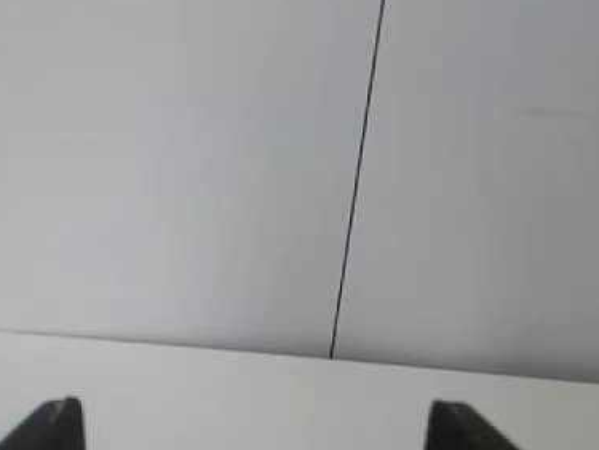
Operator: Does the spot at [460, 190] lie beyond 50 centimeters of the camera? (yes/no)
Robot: Yes
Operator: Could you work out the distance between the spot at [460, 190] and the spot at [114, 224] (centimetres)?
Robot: Roughly 28.3 centimeters in a straight line.
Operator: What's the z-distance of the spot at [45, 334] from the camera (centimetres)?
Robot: It's roughly 67.7 centimeters from the lens.
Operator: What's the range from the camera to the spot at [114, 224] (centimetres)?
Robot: About 63.4 centimeters from the camera.
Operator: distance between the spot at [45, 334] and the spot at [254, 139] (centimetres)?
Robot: It's about 25.8 centimeters.
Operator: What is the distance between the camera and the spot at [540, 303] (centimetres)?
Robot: About 69.6 centimeters.
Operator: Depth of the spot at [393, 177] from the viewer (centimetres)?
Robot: Somewhere near 64.2 centimeters.
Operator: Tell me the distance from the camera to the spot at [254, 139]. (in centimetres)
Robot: Around 61.4 centimeters.
